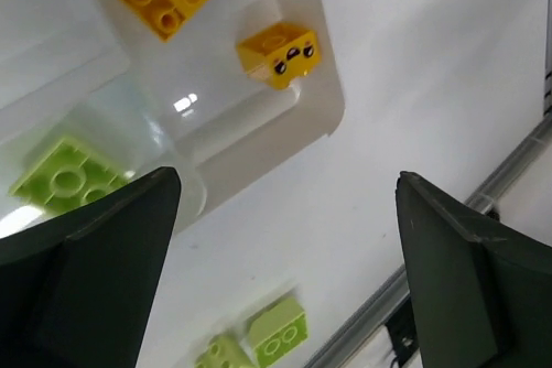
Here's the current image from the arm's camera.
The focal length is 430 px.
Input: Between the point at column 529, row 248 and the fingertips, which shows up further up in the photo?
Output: the fingertips
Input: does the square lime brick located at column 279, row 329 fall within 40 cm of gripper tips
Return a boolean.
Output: true
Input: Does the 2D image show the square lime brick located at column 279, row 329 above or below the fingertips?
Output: below
